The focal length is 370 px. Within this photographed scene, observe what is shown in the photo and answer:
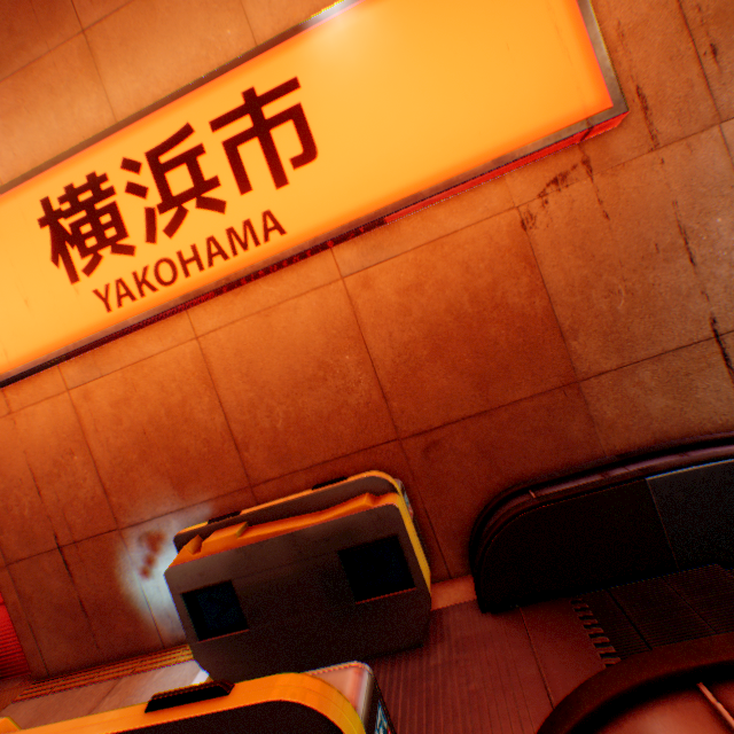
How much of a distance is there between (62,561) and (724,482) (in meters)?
5.87

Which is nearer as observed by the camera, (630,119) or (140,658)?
(630,119)

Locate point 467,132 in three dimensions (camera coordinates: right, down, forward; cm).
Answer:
(76, -177, 278)

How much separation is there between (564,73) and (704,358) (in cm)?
236

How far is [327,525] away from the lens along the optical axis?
2662 mm

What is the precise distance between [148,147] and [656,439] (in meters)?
4.87

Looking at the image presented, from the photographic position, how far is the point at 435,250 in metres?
3.06

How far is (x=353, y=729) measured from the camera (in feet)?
3.46

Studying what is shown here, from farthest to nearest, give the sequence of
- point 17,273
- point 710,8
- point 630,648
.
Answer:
1. point 17,273
2. point 710,8
3. point 630,648

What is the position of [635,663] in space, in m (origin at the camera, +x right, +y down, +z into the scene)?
(0.76, 0.84, 1.04)

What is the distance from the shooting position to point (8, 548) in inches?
156

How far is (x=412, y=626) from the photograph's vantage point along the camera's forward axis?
2.62 m

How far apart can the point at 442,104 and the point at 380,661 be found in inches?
162

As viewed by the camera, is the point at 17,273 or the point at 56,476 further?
the point at 56,476

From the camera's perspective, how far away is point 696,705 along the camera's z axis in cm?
94

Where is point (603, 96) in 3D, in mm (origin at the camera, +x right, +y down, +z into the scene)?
(1691, -1929, 2621)

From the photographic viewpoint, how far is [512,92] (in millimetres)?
2711

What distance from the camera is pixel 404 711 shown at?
7.16ft

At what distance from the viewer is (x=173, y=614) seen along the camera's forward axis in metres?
3.70

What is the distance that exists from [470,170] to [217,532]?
3458mm

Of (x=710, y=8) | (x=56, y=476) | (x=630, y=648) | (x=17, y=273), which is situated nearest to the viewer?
(x=630, y=648)

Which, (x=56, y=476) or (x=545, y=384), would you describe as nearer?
(x=545, y=384)

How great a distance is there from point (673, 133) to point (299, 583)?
14.3 ft
